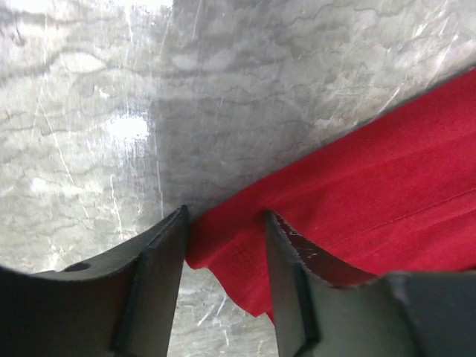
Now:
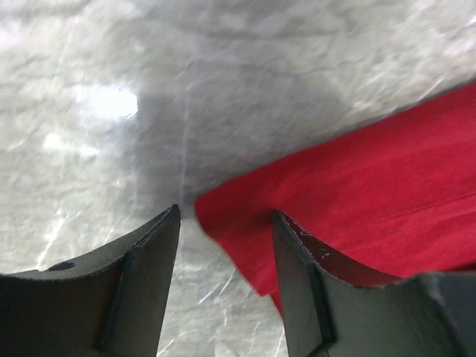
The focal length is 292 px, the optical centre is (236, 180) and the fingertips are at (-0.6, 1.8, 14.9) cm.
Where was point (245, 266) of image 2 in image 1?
[234, 290]
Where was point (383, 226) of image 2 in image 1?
[367, 237]
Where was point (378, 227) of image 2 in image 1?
[362, 239]
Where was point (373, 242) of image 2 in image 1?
[361, 254]
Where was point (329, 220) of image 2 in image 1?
[311, 236]
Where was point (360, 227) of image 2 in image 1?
[343, 241]
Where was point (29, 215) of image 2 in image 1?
[26, 252]
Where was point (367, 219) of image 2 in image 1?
[349, 232]
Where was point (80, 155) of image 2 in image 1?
[65, 194]
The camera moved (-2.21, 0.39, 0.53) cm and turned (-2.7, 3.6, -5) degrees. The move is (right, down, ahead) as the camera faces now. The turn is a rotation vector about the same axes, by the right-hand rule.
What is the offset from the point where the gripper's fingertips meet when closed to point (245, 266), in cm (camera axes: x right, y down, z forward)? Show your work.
Same point in image 1: (234, 290)
Lens distortion: small
Corrected for the turn = (234, 290) rotated by (2.7, -3.6, 5) degrees = (207, 274)
Parallax in x = 207 - 245 = -38 px
Pixels from centre = 207 - 236 = -29 px
Depth = (focal length * move right - pixels from centre * move ahead) / parallax = (292 * (-2.21) - (-29) * 0.53) / (-38) = (-645.32 - (-15.37)) / (-38) = -629.95 / (-38) = 16.6 cm
Right of the camera = (x - centre x) * depth / focal length = (245 - 236) * 16.6 / 292 = 0.5 cm
Down from the camera = (y - centre y) * depth / focal length = (266 - 180) * 16.6 / 292 = 4.9 cm
From the fingertips = (right, down, depth) - fingertips = (0.5, 4.9, 16.6) - (-0.6, 1.8, 14.9) = (1.1, 3.1, 1.7) cm
Between the fingers? no
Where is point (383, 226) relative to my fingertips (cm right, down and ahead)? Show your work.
Same point in image 1: (367, 237)
Lens distortion: small
Corrected for the turn = (367, 237) rotated by (2.7, -3.6, 5) degrees = (340, 232)
Parallax in x = 340 - 383 = -43 px
Pixels from centre = 340 - 236 = 104 px
Depth = (focal length * move right - pixels from centre * move ahead) / parallax = (292 * (-2.21) - 104 * 0.53) / (-43) = (-645.32 - 55.12) / (-43) = -700.44 / (-43) = 16.3 cm
Right of the camera = (x - centre x) * depth / focal length = (383 - 236) * 16.3 / 292 = 8.2 cm
Down from the camera = (y - centre y) * depth / focal length = (226 - 180) * 16.3 / 292 = 2.6 cm
From the fingertips = (right, down, depth) - fingertips = (8.2, 2.6, 16.3) - (-0.6, 1.8, 14.9) = (8.8, 0.8, 1.4) cm
Between the fingers? no
